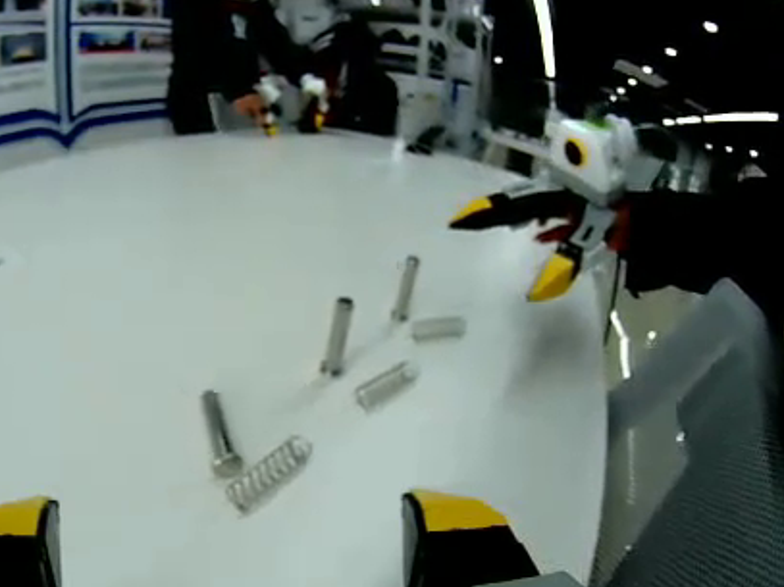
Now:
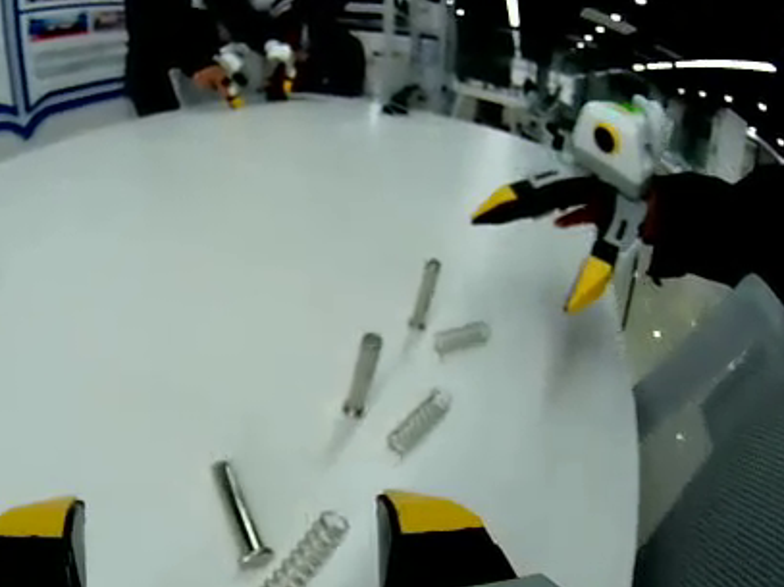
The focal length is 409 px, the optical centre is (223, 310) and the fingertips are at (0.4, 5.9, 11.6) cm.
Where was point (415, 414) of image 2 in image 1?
[382, 377]
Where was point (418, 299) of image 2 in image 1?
[400, 292]
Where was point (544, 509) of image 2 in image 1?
[503, 472]
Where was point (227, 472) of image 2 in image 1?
[212, 399]
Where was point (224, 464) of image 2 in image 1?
[210, 393]
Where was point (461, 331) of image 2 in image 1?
[438, 321]
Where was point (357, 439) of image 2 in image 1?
[329, 393]
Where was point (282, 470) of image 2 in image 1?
[260, 405]
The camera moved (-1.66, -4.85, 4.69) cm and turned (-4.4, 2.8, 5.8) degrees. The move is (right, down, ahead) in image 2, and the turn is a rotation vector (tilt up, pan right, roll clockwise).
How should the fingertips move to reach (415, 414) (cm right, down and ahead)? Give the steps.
Match in image 1: (382, 377)
Lens distortion: too large to triangulate
Depth by eye ≈ 21.9 cm
Right of the camera ≈ 11.4 cm
Down from the camera ≈ 6.2 cm
Offset = (right, down, depth) - fingertips = (11.4, 6.2, 21.9) - (0.4, 5.9, 11.6) = (11.0, 0.3, 10.3) cm
Would closing now pinch that exact spot? no
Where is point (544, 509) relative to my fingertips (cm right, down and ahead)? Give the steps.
Match in image 1: (503, 472)
Lens distortion: too large to triangulate
Depth by eye ≈ 16.1 cm
Right of the camera ≈ 18.6 cm
Down from the camera ≈ 11.5 cm
Offset = (right, down, depth) - fingertips = (18.6, 11.5, 16.1) - (0.4, 5.9, 11.6) = (18.2, 5.6, 4.5) cm
Would closing now pinch that exact spot? no
